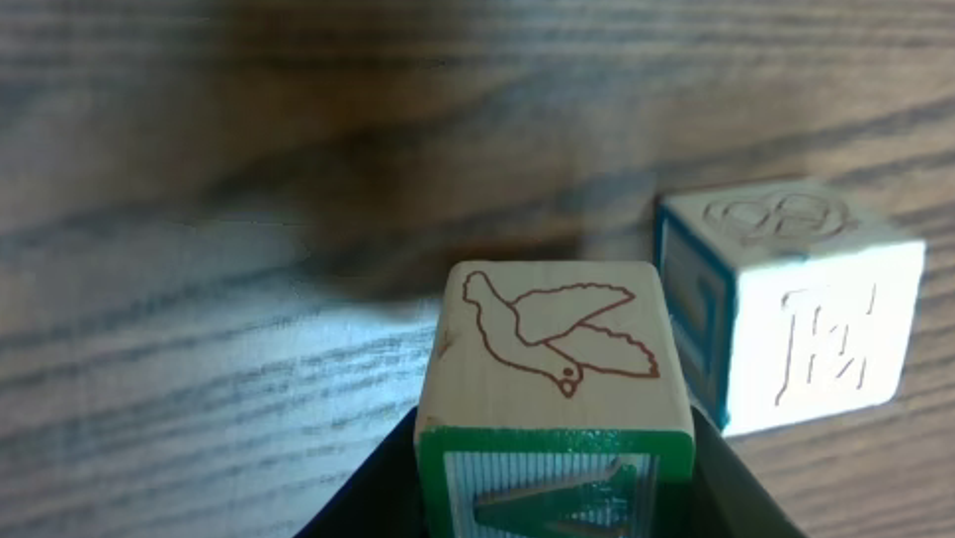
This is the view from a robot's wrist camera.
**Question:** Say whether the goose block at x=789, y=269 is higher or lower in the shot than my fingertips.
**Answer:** Higher

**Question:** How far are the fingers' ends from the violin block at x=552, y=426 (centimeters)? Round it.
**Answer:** 3 cm

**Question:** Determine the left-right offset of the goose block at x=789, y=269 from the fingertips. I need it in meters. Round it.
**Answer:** Right by 0.03 m

